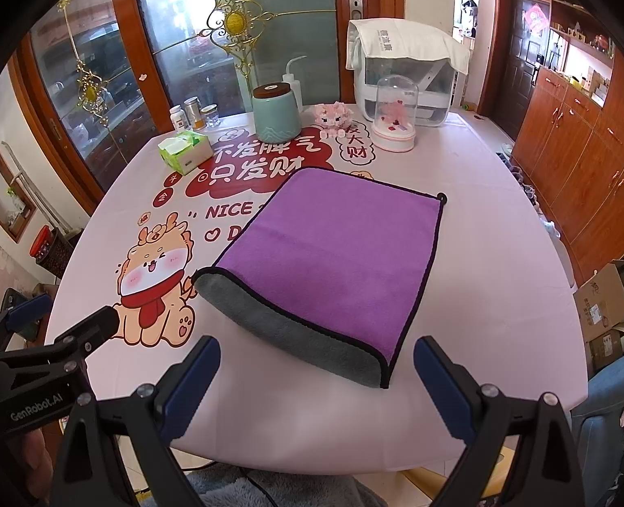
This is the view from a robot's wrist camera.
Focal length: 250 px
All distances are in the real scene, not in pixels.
Distance of pixel <460, 188> relative to pixel <493, 428>?
Straight line: 49.0 centimetres.
What's the spatial distance between pixel <355, 255> and pixel <513, 257>?
Close to 28.9 centimetres.
When you look at this picture and think about how far things are from the camera, which would you say is nearer, pixel <355, 255> or pixel <493, 428>?
Closer: pixel <493, 428>
What's the range from the camera to pixel <435, 74>?
It's 44.6 centimetres away.
